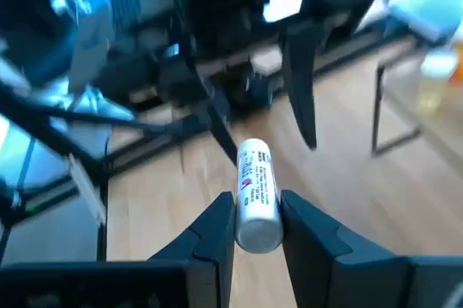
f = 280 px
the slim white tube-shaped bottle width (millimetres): 16
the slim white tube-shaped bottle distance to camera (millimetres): 98
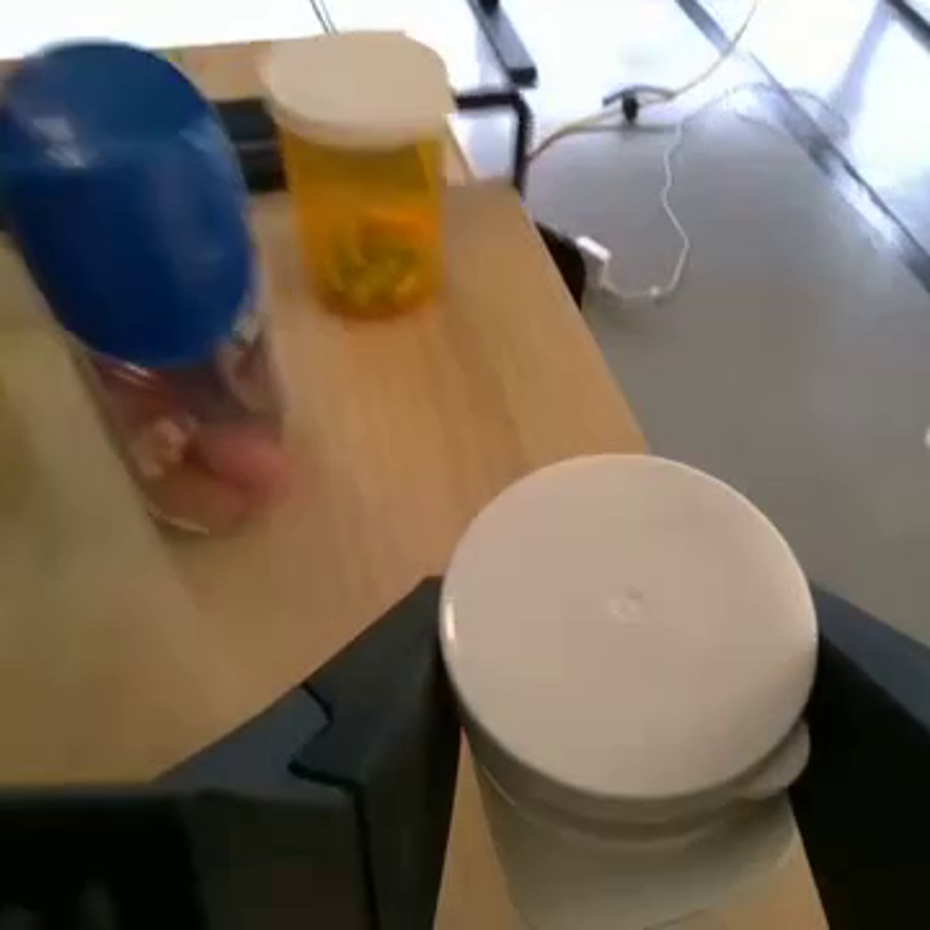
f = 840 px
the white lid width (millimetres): 38
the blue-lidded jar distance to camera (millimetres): 138
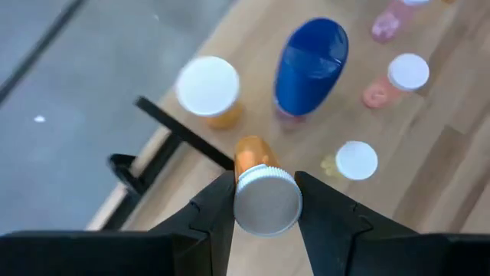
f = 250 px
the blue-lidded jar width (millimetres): 38
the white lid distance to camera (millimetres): 181
